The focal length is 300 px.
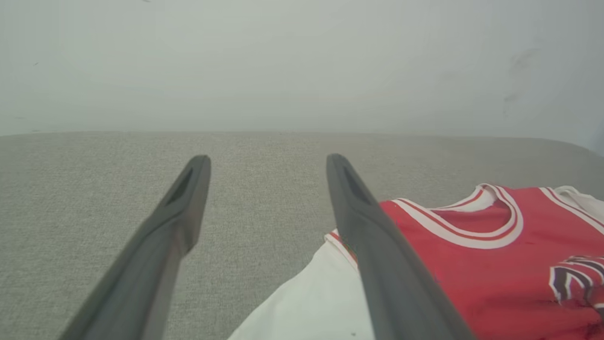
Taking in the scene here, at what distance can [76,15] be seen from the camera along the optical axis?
0.441m

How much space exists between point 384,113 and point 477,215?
0.423m

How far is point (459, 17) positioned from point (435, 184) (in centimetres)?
43.9

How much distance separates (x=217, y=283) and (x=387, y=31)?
0.565 m

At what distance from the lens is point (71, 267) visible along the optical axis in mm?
210

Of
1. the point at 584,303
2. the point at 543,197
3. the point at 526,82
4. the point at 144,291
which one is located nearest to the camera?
the point at 144,291

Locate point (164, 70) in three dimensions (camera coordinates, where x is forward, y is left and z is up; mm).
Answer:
(527, 261, 188)

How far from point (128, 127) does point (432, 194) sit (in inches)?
22.01

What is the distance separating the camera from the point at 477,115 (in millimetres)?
767

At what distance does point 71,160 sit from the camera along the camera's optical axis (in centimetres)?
32.2

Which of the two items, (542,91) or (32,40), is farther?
(542,91)

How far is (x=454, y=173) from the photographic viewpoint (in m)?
0.396

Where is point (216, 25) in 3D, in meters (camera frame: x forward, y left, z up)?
(0.503, 0.155, 0.262)

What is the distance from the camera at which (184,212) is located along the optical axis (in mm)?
78

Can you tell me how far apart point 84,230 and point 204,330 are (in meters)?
0.140

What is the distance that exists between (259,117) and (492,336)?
526 mm

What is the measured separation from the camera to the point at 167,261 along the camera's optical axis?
0.069 m

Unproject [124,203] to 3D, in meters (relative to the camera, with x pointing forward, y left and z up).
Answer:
(0.272, 0.169, -0.032)

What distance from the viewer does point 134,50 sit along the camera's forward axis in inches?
19.51

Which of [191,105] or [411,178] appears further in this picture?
[191,105]

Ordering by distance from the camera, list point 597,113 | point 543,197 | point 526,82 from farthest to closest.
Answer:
1. point 597,113
2. point 526,82
3. point 543,197

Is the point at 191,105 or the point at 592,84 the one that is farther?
the point at 592,84

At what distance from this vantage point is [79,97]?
0.518 metres
